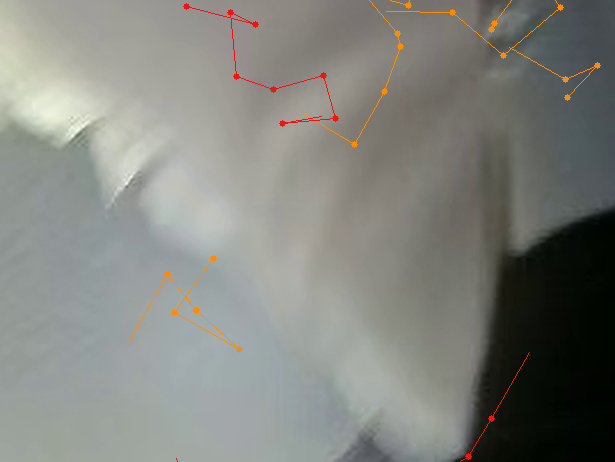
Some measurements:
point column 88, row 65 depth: 10.6 inches
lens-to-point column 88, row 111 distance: 11.0 inches
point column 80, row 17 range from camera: 10.2 inches
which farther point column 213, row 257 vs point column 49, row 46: point column 213, row 257
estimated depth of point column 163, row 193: 12.3 inches
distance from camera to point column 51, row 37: 10.3 inches
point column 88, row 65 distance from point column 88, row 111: 0.7 inches
